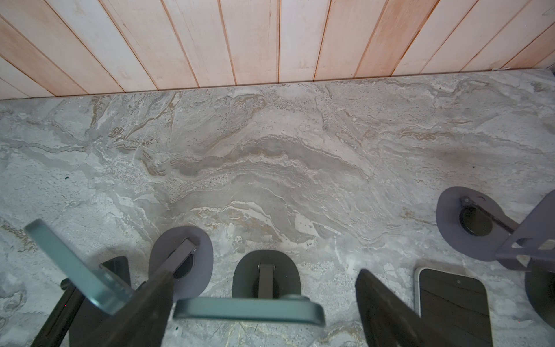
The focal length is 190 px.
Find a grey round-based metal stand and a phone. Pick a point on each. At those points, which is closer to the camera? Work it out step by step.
Grey round-based metal stand: pixel (193, 271), depth ≈ 24.3 cm
Phone: pixel (449, 295), depth ≈ 21.6 cm
Depths: 21.6 < 24.3
Closer to the camera: phone
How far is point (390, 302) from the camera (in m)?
0.069
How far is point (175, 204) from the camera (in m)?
0.273
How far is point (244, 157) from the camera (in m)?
0.290
